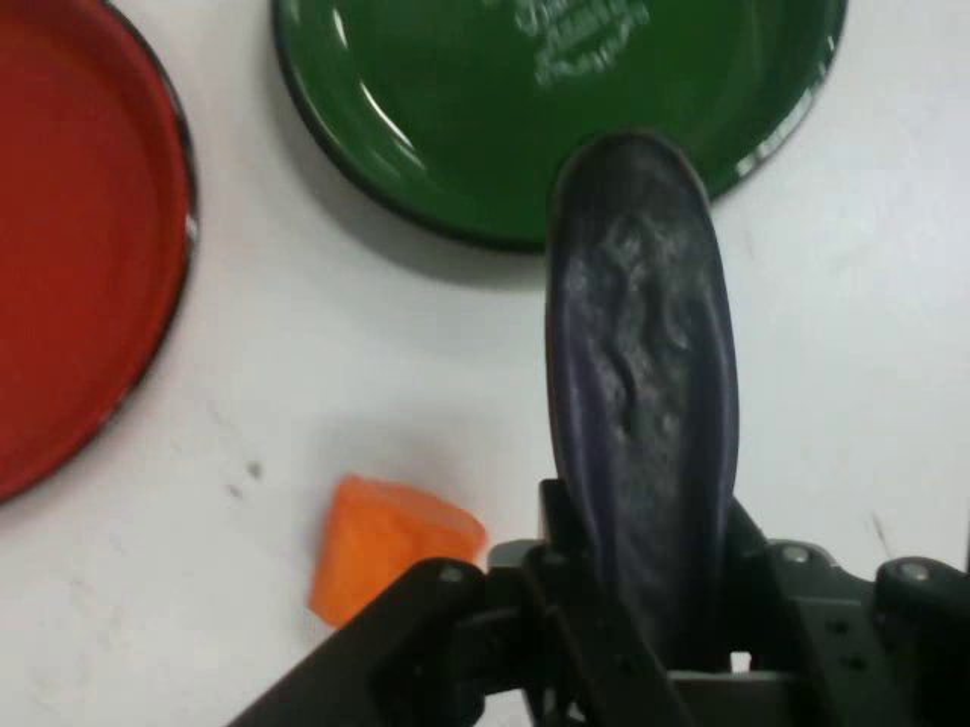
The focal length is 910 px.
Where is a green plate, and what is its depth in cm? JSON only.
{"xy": [456, 108], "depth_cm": 37.1}
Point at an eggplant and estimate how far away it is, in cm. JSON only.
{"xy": [643, 394], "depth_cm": 15.4}
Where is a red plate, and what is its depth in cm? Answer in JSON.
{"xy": [70, 241], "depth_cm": 37.9}
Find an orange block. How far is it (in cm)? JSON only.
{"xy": [388, 544], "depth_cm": 30.5}
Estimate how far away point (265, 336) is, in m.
0.370
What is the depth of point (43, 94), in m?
0.387
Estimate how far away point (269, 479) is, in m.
0.363
